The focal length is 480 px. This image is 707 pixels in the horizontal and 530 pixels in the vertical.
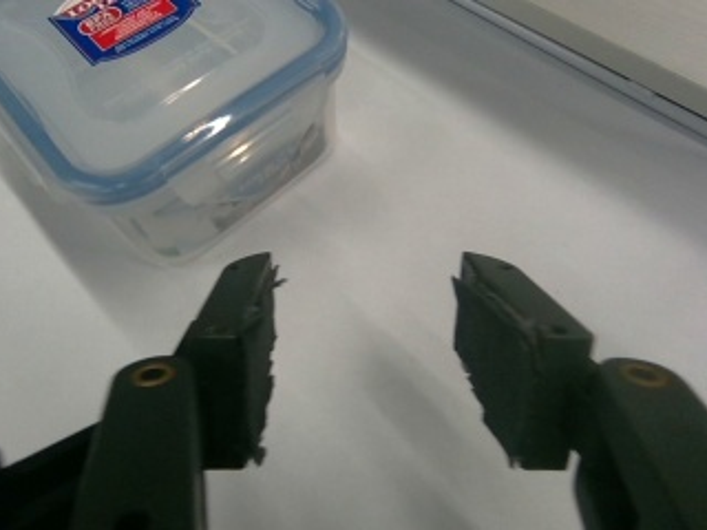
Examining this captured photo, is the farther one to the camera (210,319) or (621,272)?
(621,272)

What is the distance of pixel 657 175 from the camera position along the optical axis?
0.17m

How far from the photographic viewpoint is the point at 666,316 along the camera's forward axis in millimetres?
148

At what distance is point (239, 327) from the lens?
0.245 feet

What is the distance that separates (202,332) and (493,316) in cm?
4.8

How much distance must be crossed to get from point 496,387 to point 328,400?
0.218 feet

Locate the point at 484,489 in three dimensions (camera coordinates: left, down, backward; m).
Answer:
(-0.034, 0.059, -0.128)

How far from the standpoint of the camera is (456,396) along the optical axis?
13.9cm

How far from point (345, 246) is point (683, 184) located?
0.12 meters

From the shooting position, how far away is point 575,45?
188 millimetres

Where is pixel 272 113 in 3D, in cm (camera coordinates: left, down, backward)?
(2.2, -4.1, -12.9)

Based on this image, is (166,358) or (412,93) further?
(412,93)

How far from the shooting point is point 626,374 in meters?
0.07

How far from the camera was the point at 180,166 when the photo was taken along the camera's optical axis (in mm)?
119

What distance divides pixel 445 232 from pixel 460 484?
0.254 feet

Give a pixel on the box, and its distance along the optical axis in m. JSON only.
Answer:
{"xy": [140, 104], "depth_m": 0.123}

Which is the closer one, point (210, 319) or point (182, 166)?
point (210, 319)

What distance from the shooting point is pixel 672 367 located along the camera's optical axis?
0.464 feet
